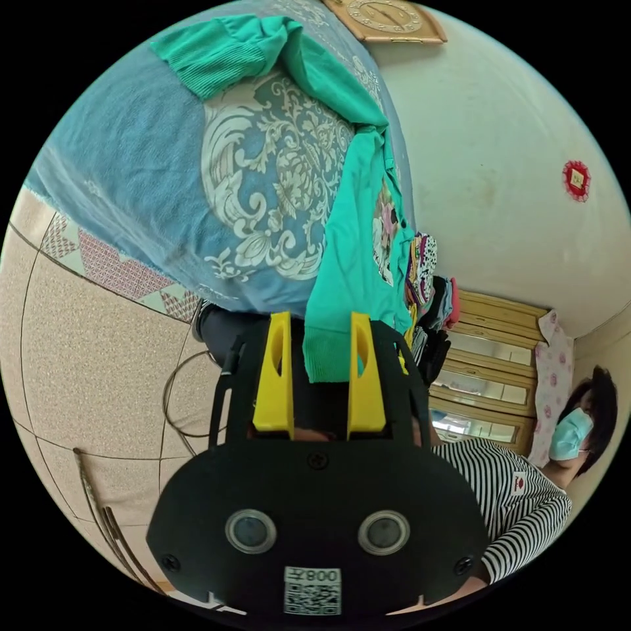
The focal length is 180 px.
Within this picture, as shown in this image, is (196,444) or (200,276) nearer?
(200,276)

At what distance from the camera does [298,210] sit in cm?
27.5

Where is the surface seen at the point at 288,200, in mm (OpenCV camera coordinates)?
(-46, -188, 251)

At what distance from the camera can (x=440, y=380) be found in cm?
218.4

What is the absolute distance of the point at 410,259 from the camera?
4.921ft

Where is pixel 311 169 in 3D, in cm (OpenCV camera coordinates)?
(-1.3, -28.0, 27.3)

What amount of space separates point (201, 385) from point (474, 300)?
11.052 ft

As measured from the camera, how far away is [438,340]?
1.799m

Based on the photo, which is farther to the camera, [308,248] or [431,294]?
[431,294]

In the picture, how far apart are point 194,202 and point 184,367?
1.067 metres

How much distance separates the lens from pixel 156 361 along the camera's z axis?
75.6 centimetres

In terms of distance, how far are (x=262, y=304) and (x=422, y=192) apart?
1.756 meters

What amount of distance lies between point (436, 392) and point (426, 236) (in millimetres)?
2011

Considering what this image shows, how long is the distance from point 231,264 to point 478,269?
9.026 ft

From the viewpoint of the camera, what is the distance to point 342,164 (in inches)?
14.13

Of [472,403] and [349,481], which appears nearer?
[349,481]

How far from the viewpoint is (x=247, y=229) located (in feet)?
0.709

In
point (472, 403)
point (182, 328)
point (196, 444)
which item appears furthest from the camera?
point (472, 403)

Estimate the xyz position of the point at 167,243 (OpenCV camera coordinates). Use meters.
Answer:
(-0.207, -0.108, 0.190)

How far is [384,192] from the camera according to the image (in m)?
0.628

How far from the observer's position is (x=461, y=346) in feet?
7.042

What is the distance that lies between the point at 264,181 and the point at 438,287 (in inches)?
91.13

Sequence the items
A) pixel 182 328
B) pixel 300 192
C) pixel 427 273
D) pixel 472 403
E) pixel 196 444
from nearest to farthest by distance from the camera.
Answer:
pixel 300 192 → pixel 182 328 → pixel 196 444 → pixel 427 273 → pixel 472 403
